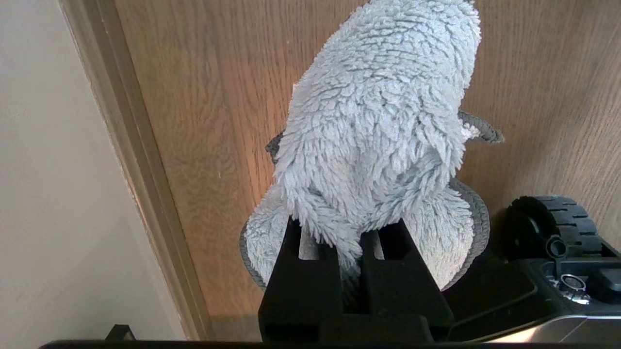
Is it the case that the spot at column 37, row 256 is closer to the camera than the spot at column 187, row 104? Yes or no? -> Yes.
Is it the case that the pale skirting board seen at column 145, row 169 is closer to the camera than the spot at column 209, row 191? Yes or no? -> Yes.
Is it the case that the spot at column 583, row 327 is closer to the camera than the spot at column 254, row 46? Yes or no? -> Yes.
Give me the range from the camera to the spot at column 519, row 85. -> The distance between the lens and the spot at column 519, row 85 is 434 mm.
Could you estimate how far the spot at column 107, row 323 is from the camera? -> In camera coordinates, the spot at column 107, row 323 has a depth of 406 mm.
Could you work out the distance between the spot at column 209, row 191 and the pale skirting board seen at column 145, row 169? -> Between the spot at column 209, row 191 and the pale skirting board seen at column 145, row 169, the distance is 107 mm.
